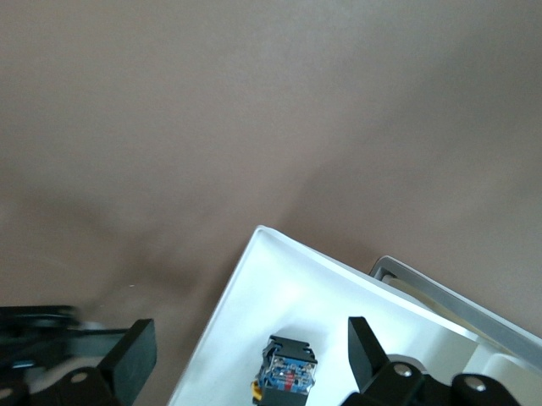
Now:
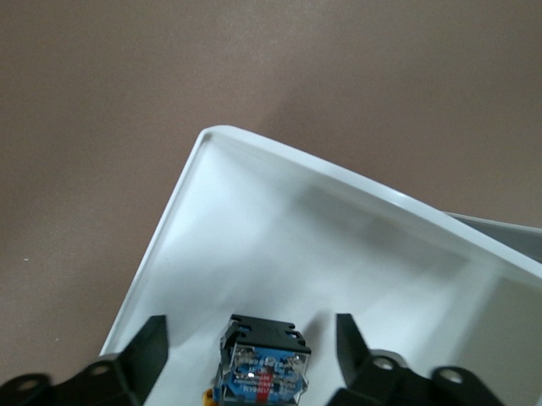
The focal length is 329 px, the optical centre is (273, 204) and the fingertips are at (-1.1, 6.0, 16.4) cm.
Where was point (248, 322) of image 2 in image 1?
[280, 341]
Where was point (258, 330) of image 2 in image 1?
[287, 347]
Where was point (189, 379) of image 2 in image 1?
[243, 373]
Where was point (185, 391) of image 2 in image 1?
[240, 380]
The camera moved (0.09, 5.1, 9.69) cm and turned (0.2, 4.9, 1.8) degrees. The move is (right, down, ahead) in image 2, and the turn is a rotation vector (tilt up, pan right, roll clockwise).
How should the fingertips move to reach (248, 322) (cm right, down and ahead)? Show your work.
In image 1: (280, 341)
Lens distortion: small
With the camera's turn undone = (280, 341) rotated by (-0.2, -4.9, -1.8) degrees = (256, 343)
Parallax in y = 343 - 322 = 21 px
Pixels from centre = 343 - 204 = 139 px
Depth = (focal length * move down - pixels from centre * move ahead) / parallax = (329 * 5.1 - 139 * 9.69) / 21 = (1677.9 - 1346.91) / 21 = 330.99 / 21 = 15.8 cm
Right of the camera = (x - centre x) * depth / focal length = (248 - 273) * 15.8 / 329 = -1.2 cm
Down from the camera = (y - centre y) * depth / focal length = (322 - 204) * 15.8 / 329 = 5.7 cm
Offset = (right, down, depth) - fingertips = (-1.2, 5.7, 15.8) - (-1.1, 6.0, 16.4) = (-0.1, -0.3, -0.6) cm
Between the fingers? yes
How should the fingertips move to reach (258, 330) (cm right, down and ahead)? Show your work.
In image 1: (287, 347)
Lens distortion: small, but the shift is too small to rely on once the turn is undone
Estimated depth: about 15.5 cm
Right of the camera = (x - centre x) * depth / focal length = (258 - 273) * 15.5 / 329 = -0.7 cm
Down from the camera = (y - centre y) * depth / focal length = (330 - 204) * 15.5 / 329 = 5.9 cm
Offset = (right, down, depth) - fingertips = (-0.7, 5.9, 15.5) - (-1.1, 6.0, 16.4) = (0.4, -0.1, -0.9) cm
Between the fingers? yes
